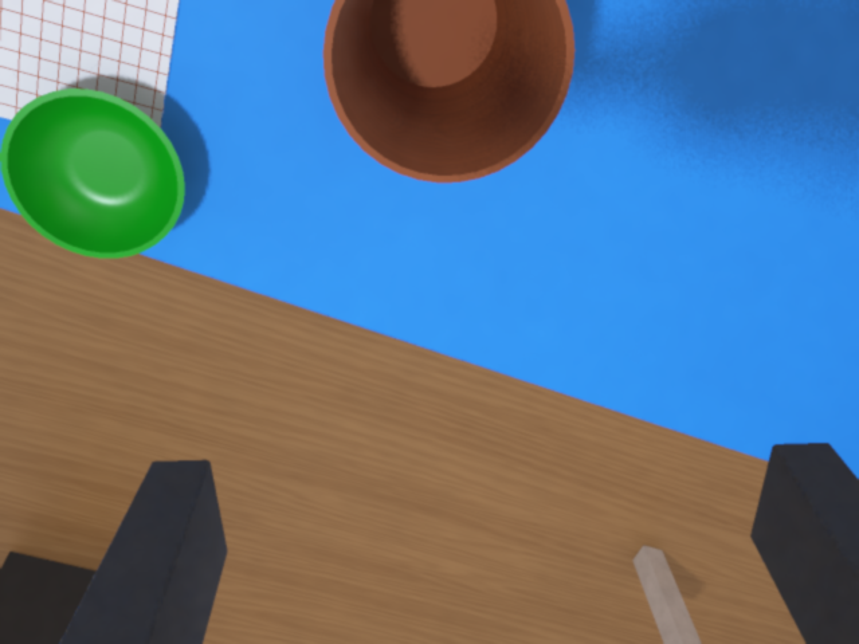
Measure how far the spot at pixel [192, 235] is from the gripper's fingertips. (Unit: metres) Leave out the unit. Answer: 0.324
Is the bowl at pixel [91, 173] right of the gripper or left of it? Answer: left
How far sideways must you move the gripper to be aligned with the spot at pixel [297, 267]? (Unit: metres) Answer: left: 0.073
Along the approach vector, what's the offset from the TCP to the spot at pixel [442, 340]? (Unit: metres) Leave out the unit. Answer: 0.294
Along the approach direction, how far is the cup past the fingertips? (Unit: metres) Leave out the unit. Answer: 0.289
